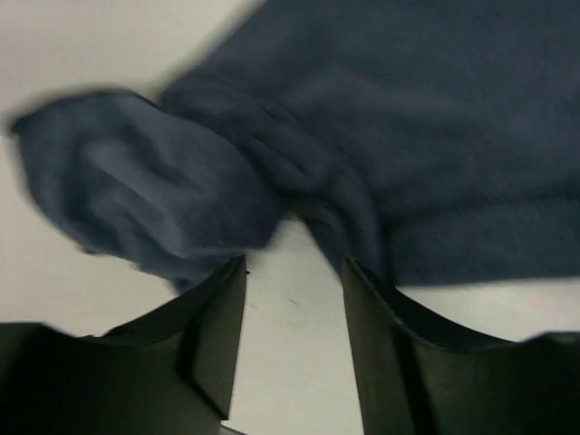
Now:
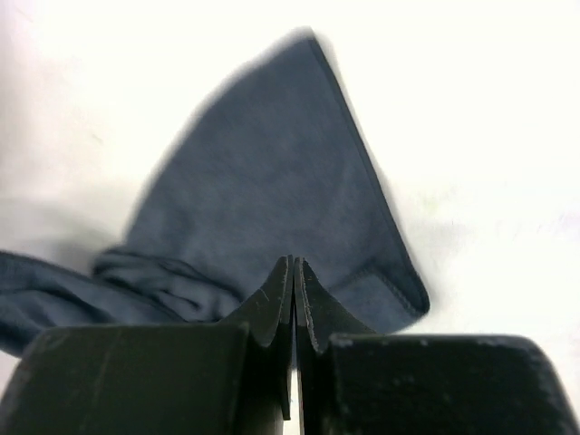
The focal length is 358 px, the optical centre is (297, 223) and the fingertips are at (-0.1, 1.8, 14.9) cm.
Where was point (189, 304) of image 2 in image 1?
[292, 163]
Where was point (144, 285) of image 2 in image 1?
[234, 126]
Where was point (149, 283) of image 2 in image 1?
[241, 124]
